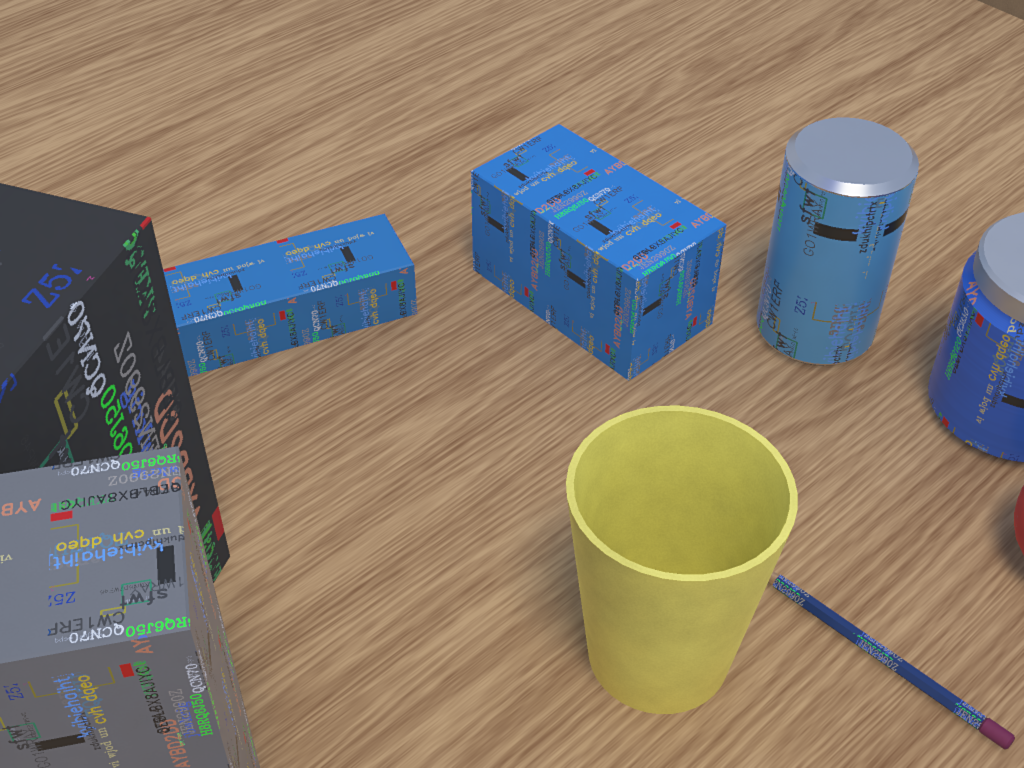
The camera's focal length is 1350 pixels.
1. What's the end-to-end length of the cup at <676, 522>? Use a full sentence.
In real life, the cup at <676, 522> is about 0.131 metres long.
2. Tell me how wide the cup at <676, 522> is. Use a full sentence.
From the image, the width of the cup at <676, 522> is estimated at 0.083 metres.
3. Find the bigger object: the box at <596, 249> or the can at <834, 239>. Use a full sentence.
By real-world size, the winner out of the box at <596, 249> and the can at <834, 239> is the box.
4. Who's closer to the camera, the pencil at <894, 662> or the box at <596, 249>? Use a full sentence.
The nearer to the camera, of the pencil at <894, 662> and the box at <596, 249>, is the pencil.
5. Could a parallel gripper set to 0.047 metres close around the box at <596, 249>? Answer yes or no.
no
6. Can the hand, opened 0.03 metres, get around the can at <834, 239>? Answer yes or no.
no
